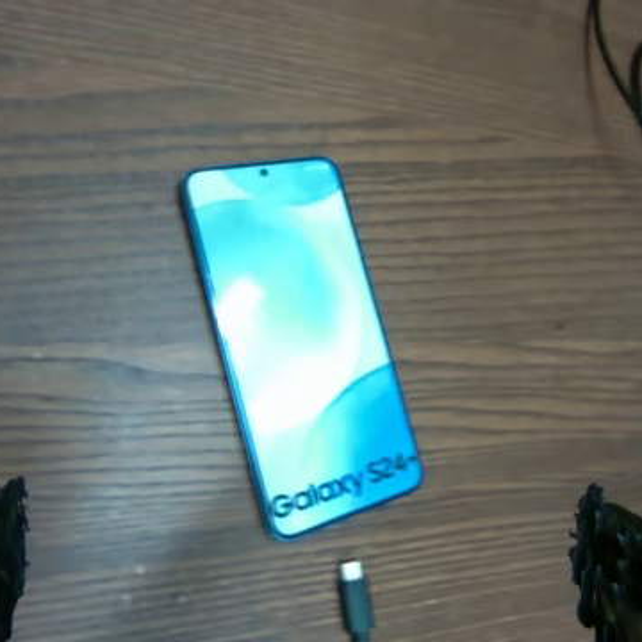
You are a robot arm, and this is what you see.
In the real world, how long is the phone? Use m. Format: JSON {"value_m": 0.156}
